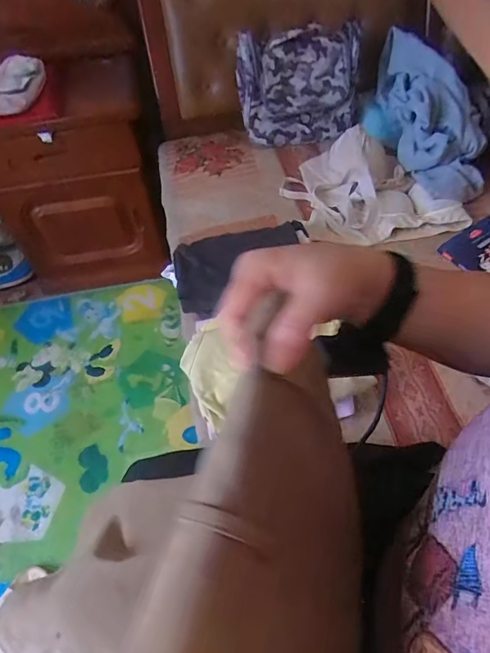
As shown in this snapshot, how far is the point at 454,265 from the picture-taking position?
76.7 cm

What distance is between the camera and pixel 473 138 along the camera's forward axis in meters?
0.802

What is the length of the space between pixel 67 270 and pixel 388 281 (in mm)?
1190

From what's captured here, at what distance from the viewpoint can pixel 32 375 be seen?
1190 millimetres

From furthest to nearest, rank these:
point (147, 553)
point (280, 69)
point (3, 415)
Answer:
point (3, 415), point (280, 69), point (147, 553)

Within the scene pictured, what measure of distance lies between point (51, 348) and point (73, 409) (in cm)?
23.8

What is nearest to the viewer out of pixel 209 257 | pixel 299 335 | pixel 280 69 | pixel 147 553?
pixel 299 335

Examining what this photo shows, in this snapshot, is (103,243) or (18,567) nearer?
(18,567)

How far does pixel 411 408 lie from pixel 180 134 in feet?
2.698

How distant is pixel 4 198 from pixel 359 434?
1.069m

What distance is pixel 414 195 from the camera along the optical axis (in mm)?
827

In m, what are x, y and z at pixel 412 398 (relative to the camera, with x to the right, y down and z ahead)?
(0.248, 0.107, 0.628)

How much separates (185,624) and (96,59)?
1.235 metres

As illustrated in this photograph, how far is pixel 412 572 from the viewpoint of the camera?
0.849 ft

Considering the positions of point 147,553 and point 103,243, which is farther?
point 103,243

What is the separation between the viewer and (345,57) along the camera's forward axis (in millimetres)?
835

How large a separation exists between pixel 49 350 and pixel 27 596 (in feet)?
2.908

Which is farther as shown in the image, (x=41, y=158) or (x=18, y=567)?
(x=41, y=158)

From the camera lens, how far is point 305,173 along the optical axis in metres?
0.917

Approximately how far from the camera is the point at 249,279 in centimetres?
26.3

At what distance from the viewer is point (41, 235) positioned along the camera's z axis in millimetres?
1198

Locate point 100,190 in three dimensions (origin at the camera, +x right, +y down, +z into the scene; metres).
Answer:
(-0.368, -0.347, 1.087)

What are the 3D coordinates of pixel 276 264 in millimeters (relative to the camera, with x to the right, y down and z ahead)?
(20, -38, 263)
